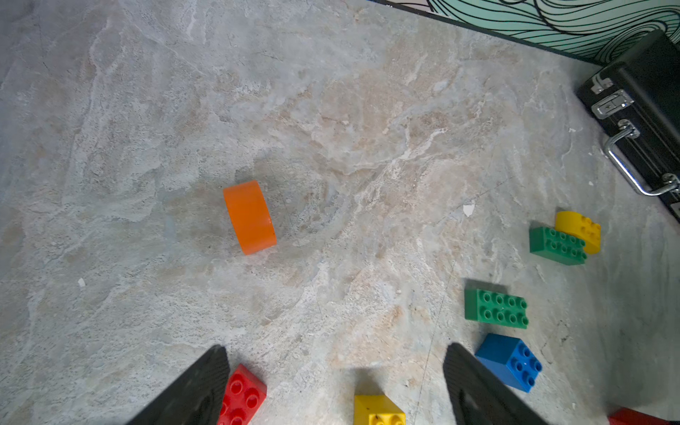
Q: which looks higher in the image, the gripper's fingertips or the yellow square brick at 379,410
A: The gripper's fingertips are higher in the image.
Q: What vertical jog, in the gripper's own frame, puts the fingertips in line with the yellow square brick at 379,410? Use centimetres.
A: Shift 13.4 centimetres down.
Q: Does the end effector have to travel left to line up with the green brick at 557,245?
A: Nope
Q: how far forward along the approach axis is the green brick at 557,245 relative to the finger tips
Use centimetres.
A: About 18.4 centimetres, forward only.
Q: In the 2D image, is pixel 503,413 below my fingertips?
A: Yep.
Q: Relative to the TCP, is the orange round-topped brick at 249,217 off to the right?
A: Nope
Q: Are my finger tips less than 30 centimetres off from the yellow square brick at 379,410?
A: Yep
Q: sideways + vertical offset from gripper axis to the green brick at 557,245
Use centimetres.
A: Move 27.3 centimetres right and 7.4 centimetres down.
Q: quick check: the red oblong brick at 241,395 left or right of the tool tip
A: left
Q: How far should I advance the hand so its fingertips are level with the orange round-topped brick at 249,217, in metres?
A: I'd say 0.120 metres.
